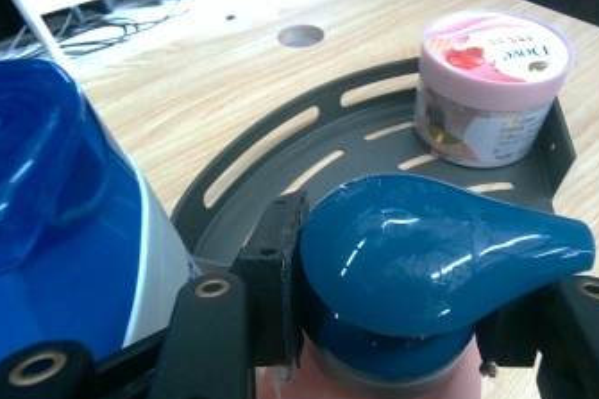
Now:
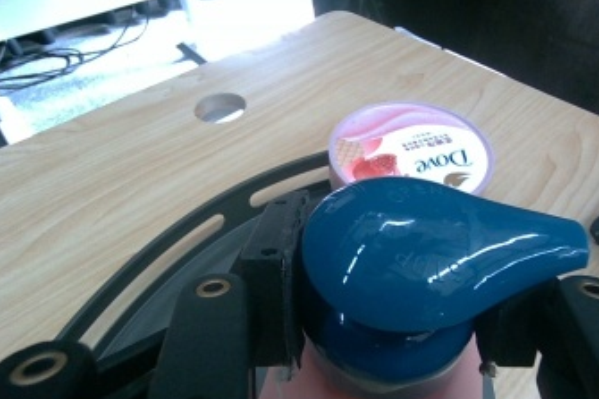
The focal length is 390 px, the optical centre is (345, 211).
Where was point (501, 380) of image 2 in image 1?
hidden
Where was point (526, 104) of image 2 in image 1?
[592, 40]
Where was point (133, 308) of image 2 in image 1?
[244, 177]
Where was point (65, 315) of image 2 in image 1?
[185, 183]
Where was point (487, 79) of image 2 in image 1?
[555, 17]
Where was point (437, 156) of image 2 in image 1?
[520, 49]
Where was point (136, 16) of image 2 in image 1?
out of view
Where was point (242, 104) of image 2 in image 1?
[320, 35]
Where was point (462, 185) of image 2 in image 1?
[545, 70]
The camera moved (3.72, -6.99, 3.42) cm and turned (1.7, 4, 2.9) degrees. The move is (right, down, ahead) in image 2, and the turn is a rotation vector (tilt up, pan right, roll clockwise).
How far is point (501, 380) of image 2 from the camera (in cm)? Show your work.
Match in image 1: hidden, so can't triangulate
Estimated depth ≈ 21.2 cm
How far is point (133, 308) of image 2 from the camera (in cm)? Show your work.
Match in image 1: (244, 177)
Lens distortion: small
Corrected for the turn = (244, 177) rotated by (-1.7, -4, -2.9) degrees = (213, 194)
Shift in y = 194 - 308 = -114 px
Pixels from centre = 194 - 211 = -17 px
Depth = (focal length · move down - pixels from centre · move ahead) / shift = (390 · (-6.99) - (-17) · 3.42) / (-114) = (-2726.1 - (-58.14)) / (-114) = -2667.96 / (-114) = 23.4 cm
